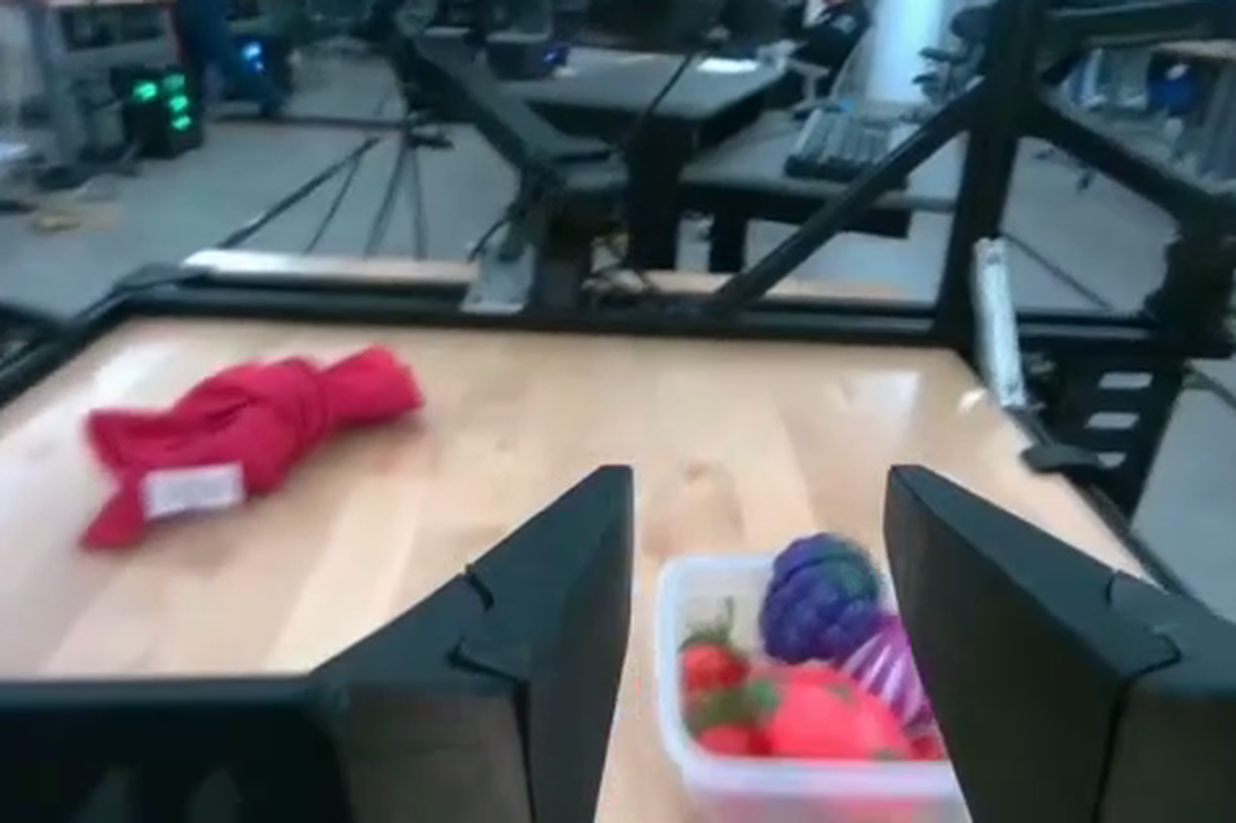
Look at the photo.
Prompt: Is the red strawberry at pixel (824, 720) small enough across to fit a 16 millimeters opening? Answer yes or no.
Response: no

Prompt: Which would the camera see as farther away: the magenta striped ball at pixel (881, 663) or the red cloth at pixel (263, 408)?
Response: the red cloth

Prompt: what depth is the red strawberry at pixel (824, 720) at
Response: ~31.5 centimeters

